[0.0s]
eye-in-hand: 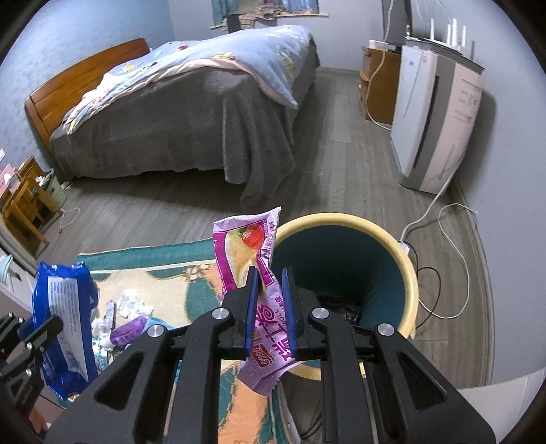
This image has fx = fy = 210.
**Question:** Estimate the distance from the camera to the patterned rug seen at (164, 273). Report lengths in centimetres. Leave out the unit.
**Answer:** 33.6

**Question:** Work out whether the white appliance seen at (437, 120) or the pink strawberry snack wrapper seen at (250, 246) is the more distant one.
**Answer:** white appliance

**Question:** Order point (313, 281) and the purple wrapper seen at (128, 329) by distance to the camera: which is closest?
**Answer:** purple wrapper seen at (128, 329)

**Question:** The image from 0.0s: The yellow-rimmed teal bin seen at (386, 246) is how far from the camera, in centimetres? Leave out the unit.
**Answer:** 30.2

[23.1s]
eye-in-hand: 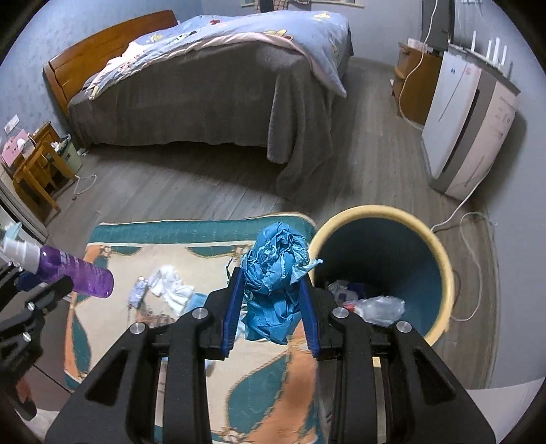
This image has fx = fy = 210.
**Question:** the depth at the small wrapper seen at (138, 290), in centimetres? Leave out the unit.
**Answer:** 30.5

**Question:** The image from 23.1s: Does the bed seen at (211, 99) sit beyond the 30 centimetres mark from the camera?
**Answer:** yes

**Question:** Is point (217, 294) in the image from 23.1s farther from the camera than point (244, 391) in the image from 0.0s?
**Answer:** no

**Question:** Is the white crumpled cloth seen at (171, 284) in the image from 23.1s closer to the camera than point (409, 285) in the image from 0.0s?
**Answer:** no

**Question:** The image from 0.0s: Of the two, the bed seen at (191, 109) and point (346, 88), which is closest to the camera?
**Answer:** bed seen at (191, 109)

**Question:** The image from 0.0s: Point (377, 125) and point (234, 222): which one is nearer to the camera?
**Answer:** point (234, 222)

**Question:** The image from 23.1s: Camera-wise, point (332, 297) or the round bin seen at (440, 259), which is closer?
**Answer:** point (332, 297)

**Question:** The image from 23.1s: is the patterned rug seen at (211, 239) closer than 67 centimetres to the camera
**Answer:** yes

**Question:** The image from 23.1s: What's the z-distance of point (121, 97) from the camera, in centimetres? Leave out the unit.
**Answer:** 68.4

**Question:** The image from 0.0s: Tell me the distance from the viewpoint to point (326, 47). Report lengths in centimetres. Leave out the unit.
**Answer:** 193.3

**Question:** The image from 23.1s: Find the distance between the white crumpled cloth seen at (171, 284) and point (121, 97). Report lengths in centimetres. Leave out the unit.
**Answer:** 97.1

